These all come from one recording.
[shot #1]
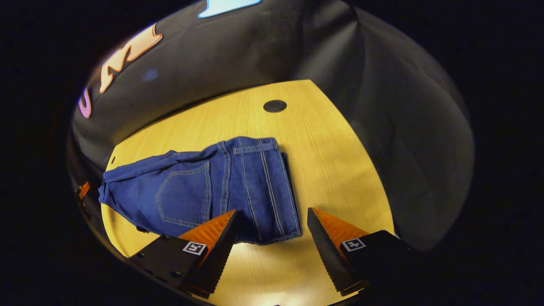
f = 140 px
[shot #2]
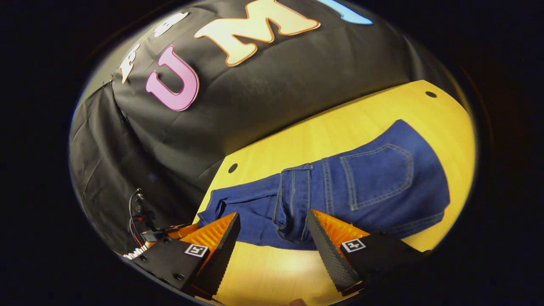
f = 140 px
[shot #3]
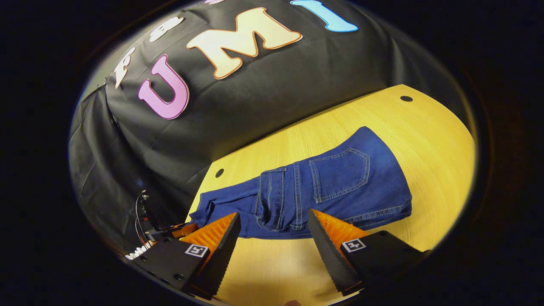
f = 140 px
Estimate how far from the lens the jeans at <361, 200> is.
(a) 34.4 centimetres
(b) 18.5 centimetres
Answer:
b
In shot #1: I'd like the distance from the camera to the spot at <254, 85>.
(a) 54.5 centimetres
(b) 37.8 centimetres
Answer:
b
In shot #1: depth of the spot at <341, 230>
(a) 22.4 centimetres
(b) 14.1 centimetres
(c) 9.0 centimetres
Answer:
c
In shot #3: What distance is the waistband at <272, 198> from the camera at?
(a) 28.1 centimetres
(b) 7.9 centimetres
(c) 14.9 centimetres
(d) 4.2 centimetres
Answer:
a
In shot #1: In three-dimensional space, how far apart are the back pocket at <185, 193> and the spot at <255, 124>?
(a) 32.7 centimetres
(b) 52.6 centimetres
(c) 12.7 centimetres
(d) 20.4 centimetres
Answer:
d
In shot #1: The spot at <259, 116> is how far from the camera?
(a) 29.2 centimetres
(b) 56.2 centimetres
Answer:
a
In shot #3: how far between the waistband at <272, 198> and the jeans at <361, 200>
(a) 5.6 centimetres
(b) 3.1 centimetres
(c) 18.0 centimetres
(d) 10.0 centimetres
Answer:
c
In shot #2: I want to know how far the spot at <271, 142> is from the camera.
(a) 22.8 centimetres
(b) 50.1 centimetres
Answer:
b
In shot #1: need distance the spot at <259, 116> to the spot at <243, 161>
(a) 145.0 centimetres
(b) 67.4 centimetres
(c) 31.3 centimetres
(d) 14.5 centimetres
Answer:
d
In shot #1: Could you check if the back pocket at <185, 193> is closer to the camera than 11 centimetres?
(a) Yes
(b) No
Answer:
b
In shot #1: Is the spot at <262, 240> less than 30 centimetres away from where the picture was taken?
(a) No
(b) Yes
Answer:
b
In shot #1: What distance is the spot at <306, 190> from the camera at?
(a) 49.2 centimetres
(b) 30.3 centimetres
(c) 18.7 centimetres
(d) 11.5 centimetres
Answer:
c
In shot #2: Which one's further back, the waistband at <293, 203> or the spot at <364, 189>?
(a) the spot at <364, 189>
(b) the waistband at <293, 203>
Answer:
b
